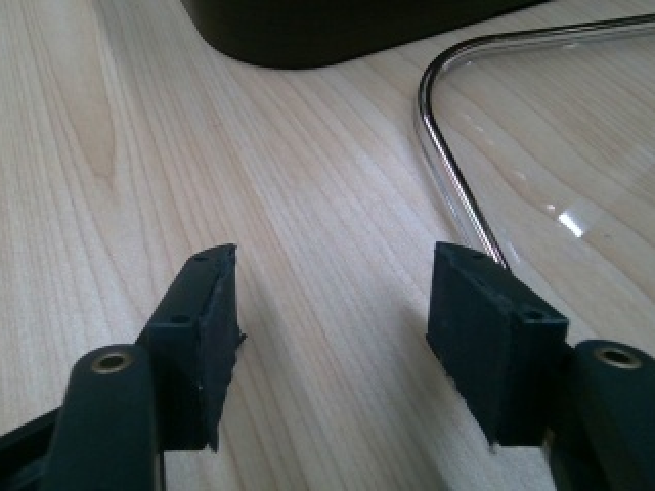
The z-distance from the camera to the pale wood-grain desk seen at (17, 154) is 13.4 cm.
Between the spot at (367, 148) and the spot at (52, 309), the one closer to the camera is the spot at (52, 309).
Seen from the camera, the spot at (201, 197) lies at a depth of 12.8 cm.
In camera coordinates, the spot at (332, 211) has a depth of 12.8 cm.
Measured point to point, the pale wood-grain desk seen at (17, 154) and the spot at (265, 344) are 10.3 cm apart.
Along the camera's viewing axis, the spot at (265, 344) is 10.6 cm out.
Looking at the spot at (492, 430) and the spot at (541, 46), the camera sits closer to the spot at (492, 430).
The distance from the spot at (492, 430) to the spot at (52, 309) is 10.3 cm.
